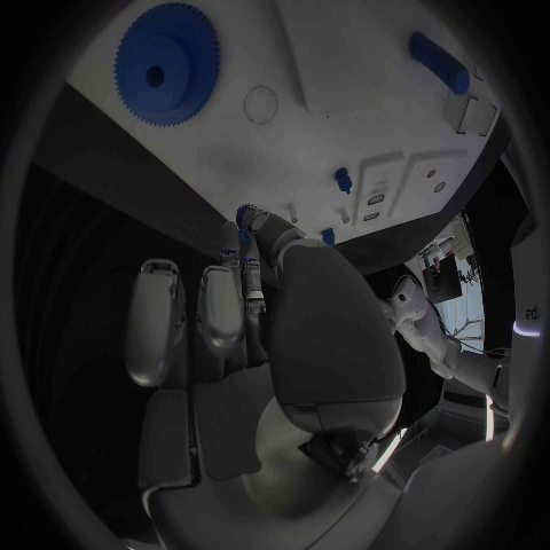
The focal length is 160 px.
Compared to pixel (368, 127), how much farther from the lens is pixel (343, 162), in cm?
3.5
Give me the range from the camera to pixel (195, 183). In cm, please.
12.6
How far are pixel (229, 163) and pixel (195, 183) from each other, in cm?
3.9
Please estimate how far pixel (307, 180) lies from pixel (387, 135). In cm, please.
9.2
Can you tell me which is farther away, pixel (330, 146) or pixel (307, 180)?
pixel (307, 180)
